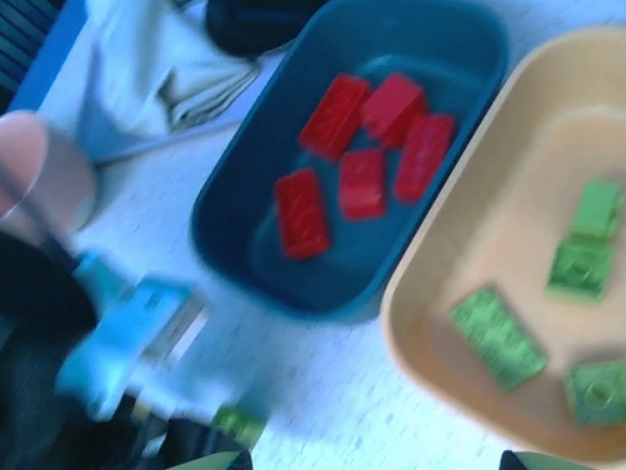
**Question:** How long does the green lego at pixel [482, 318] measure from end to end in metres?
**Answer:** It measures roughly 0.063 metres.

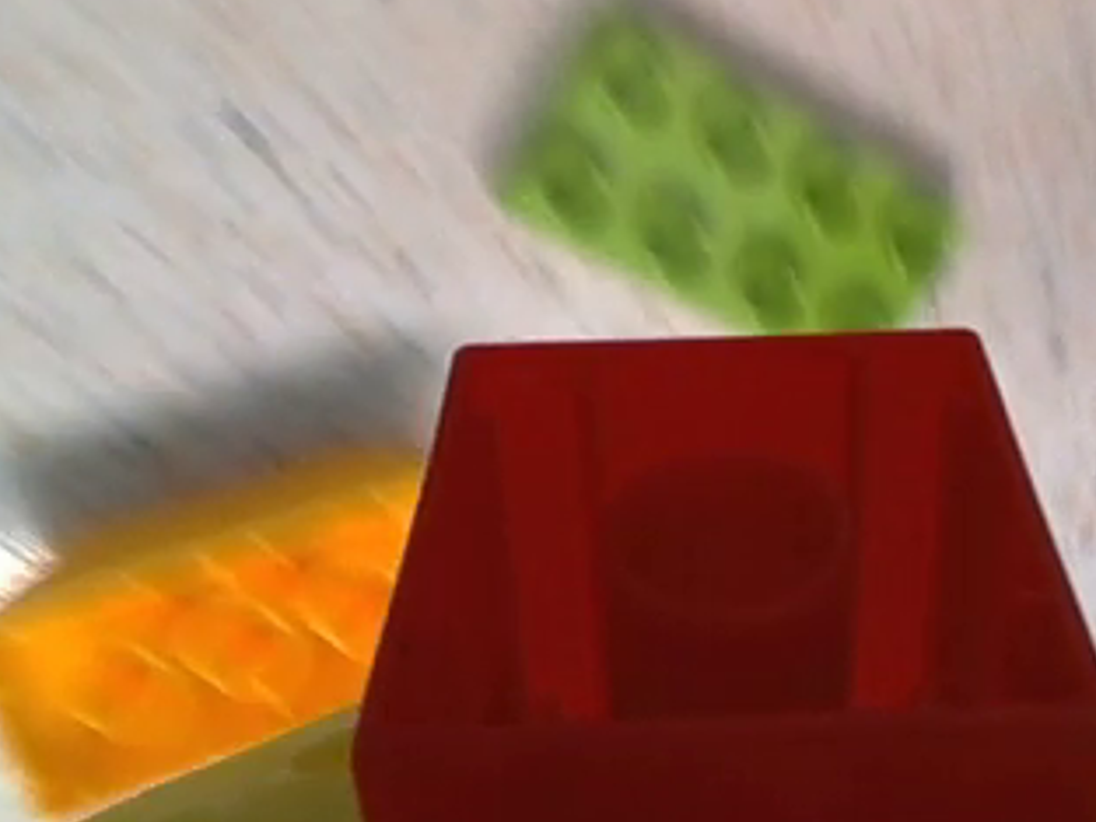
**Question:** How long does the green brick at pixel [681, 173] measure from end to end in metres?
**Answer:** It measures roughly 0.061 metres.

